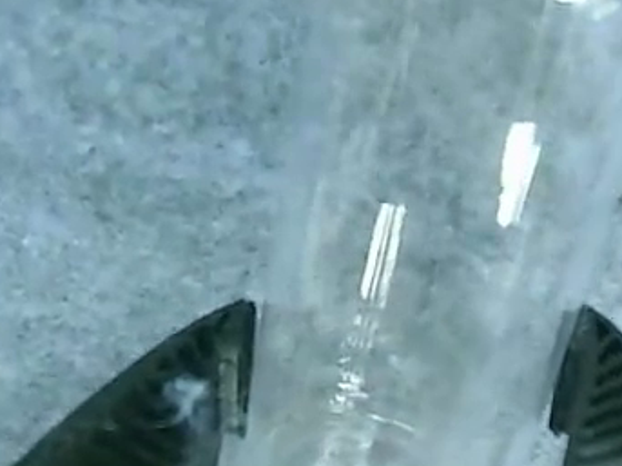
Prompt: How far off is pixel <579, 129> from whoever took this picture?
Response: approximately 4.8 in

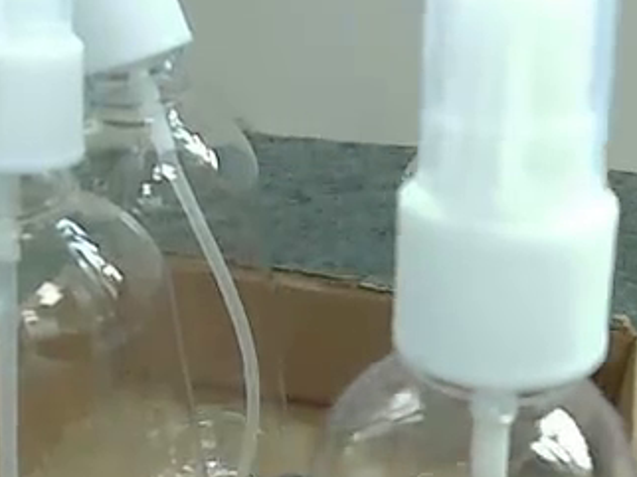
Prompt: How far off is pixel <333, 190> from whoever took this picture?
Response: approximately 13.8 in

